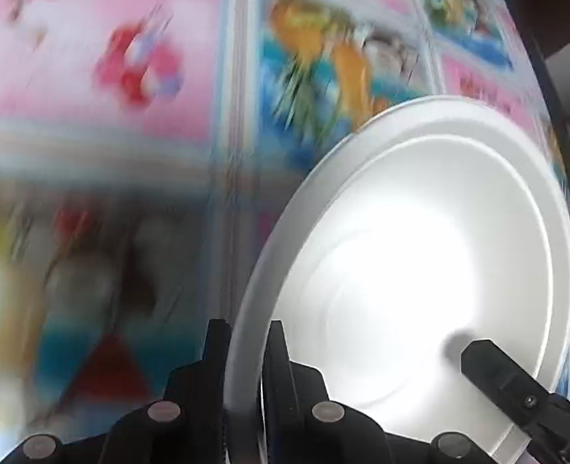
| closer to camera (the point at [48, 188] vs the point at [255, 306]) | The point at [255, 306]. |
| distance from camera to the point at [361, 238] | 13.9 cm. |
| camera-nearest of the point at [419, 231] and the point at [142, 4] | The point at [419, 231]. |
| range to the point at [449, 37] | 29.0 cm. |
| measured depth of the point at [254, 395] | 8.5 cm. |
